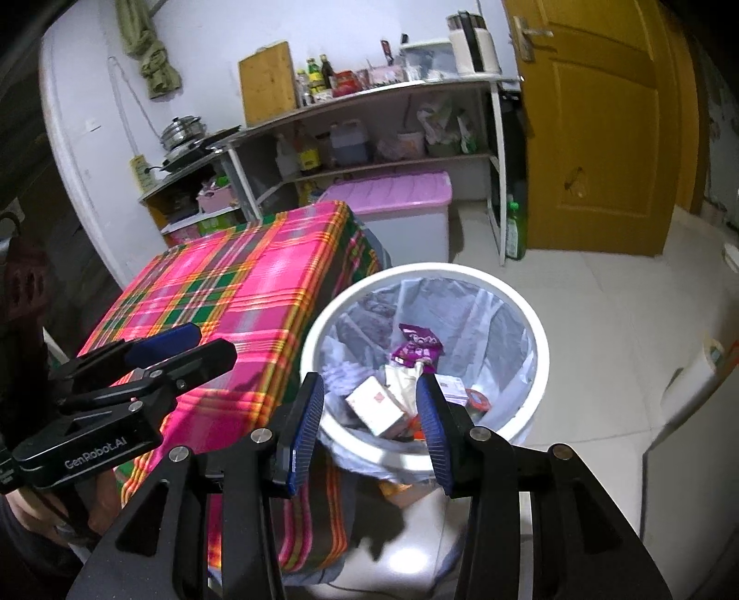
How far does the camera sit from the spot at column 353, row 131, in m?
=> 1.065 metres
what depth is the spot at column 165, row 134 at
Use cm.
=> 109.4 centimetres
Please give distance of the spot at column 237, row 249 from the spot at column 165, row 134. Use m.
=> 1.448 metres
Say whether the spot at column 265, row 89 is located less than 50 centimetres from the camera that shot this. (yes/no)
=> no
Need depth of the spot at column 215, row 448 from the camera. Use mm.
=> 191 millimetres
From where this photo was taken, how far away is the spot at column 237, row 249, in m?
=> 0.478 metres
